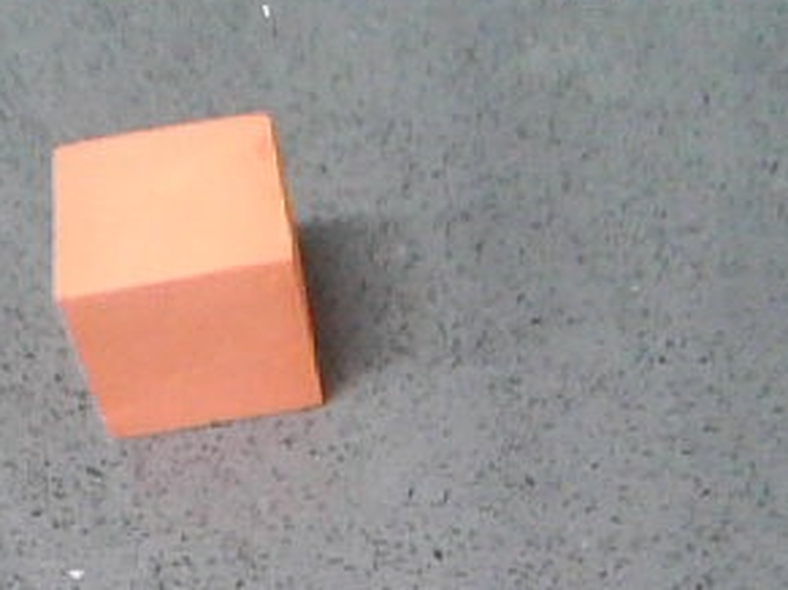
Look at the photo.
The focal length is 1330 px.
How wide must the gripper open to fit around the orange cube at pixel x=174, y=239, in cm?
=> 6.1
